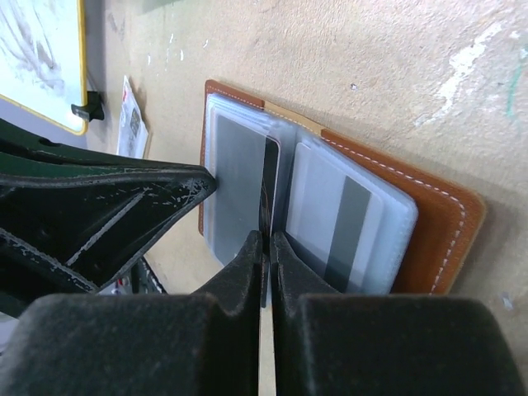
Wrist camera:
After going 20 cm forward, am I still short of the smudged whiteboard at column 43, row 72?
yes
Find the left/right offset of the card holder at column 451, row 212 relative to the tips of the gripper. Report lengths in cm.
Best guess: 5.0 cm right.
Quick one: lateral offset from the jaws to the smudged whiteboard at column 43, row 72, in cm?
Close to 29.7 cm left.
